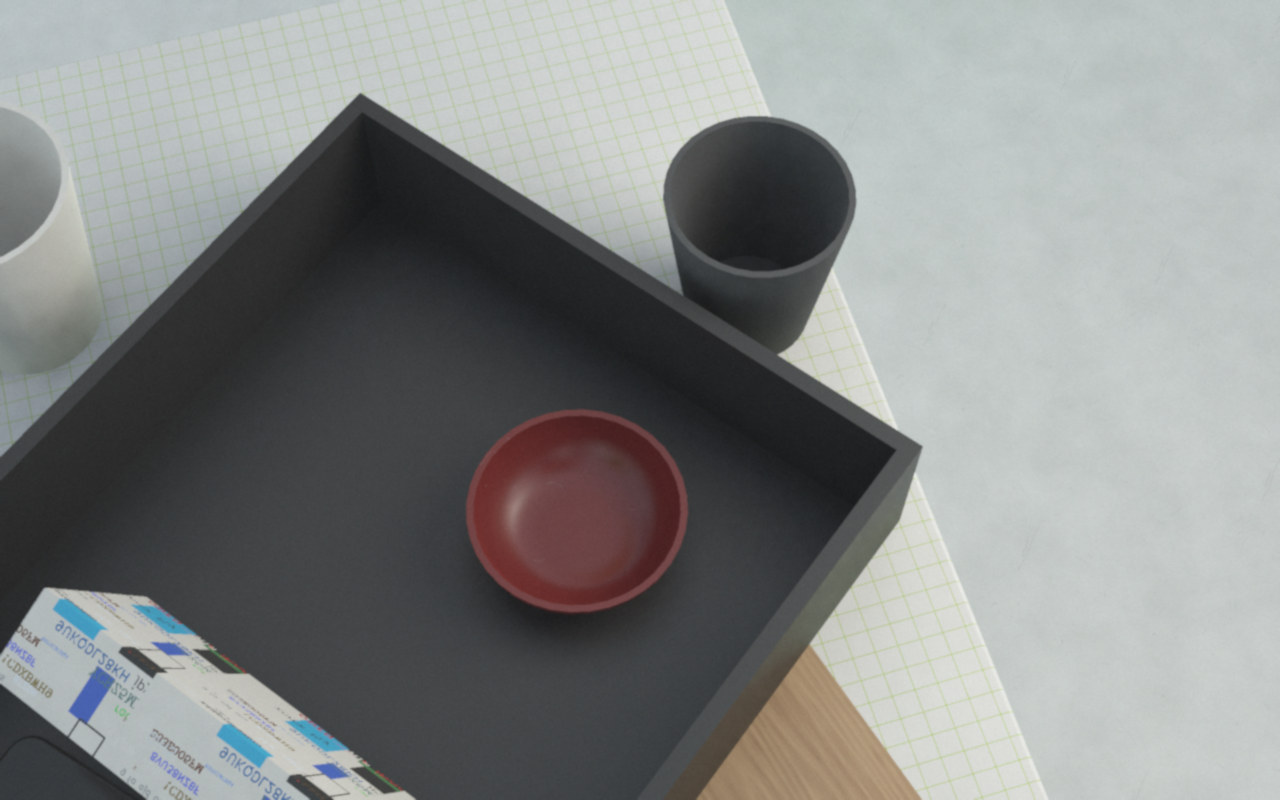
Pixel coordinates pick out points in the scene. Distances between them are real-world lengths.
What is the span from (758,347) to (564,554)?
0.125 m

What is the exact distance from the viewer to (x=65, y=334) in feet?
2.793

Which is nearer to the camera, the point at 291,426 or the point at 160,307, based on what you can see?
the point at 160,307

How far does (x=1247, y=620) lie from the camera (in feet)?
5.531

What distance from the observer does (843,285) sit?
184.4 cm

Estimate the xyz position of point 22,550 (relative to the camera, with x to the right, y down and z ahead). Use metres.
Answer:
(-0.264, 0.064, 0.807)

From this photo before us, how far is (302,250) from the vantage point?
0.871 meters

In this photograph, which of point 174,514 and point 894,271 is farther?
point 894,271

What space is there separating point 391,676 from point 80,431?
0.167m

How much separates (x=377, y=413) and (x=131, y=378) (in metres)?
0.112

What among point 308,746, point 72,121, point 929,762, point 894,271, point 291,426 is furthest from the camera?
point 894,271

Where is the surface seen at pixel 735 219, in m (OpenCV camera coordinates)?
(0.044, -0.084, 0.874)

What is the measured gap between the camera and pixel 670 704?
79.5 centimetres

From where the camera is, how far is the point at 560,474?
83.8 centimetres

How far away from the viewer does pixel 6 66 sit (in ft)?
6.437

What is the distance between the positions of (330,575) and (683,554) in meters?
0.154

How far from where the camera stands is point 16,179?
2.775 feet
